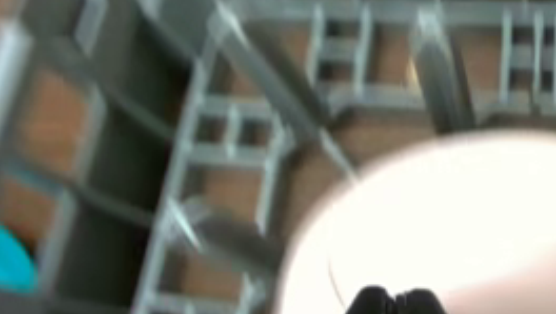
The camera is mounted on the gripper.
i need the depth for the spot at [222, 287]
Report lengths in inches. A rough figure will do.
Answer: Maybe 10 in.
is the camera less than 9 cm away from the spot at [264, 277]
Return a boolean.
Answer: False
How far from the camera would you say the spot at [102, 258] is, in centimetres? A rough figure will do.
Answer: It's about 23 cm away.
